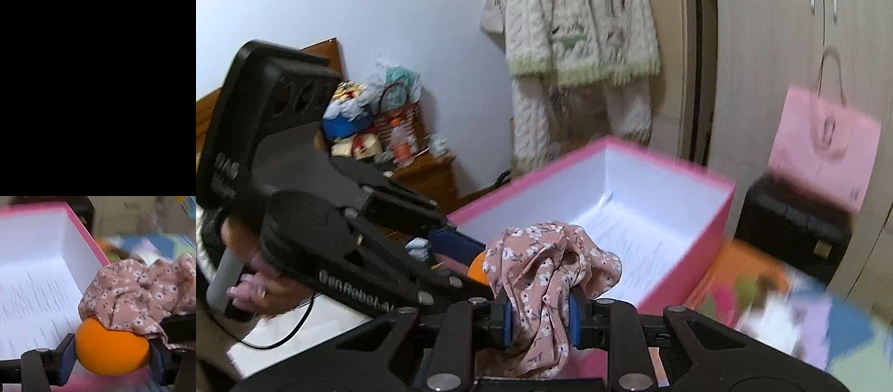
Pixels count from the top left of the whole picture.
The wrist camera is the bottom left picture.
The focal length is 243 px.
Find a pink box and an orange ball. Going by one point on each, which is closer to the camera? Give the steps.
Pink box: pixel (10, 277), depth: about 39.2 cm
Orange ball: pixel (111, 350), depth: about 13.3 cm
Comparison: 13.3 < 39.2
Answer: orange ball
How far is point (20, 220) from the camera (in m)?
0.367
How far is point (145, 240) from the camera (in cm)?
50.2
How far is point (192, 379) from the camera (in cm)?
7.8
